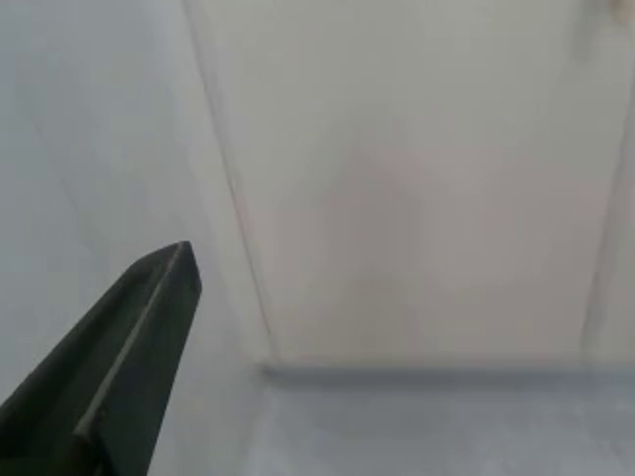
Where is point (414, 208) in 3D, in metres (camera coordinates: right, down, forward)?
(0.102, -0.030, 0.654)

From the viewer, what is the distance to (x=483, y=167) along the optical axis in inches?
24.34

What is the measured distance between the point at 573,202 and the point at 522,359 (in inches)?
9.34

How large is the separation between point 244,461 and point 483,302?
1.161 ft

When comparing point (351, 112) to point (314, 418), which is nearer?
point (351, 112)

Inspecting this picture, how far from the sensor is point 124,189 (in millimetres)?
502

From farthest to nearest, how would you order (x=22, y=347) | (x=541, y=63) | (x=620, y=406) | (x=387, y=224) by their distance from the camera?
1. (x=620, y=406)
2. (x=387, y=224)
3. (x=541, y=63)
4. (x=22, y=347)

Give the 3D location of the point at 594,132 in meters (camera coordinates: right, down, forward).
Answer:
(0.264, -0.101, 0.583)

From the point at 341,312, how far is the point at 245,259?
0.130m

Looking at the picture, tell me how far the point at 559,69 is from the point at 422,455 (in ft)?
1.673

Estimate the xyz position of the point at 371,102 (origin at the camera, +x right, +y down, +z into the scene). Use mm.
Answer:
(51, -124, 592)

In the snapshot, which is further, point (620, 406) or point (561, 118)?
point (620, 406)

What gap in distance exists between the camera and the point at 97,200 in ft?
1.517

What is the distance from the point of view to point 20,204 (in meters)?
0.389

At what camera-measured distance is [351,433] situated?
2.762 feet

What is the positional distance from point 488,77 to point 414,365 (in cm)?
38.3

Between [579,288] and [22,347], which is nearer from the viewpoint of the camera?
[22,347]

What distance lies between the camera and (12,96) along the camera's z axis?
387 millimetres

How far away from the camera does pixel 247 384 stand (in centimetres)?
80.1

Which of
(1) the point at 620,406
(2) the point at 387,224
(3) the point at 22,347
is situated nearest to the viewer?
(3) the point at 22,347

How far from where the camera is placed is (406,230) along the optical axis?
2.204 feet

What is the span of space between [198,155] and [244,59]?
112mm

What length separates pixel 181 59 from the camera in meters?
0.589
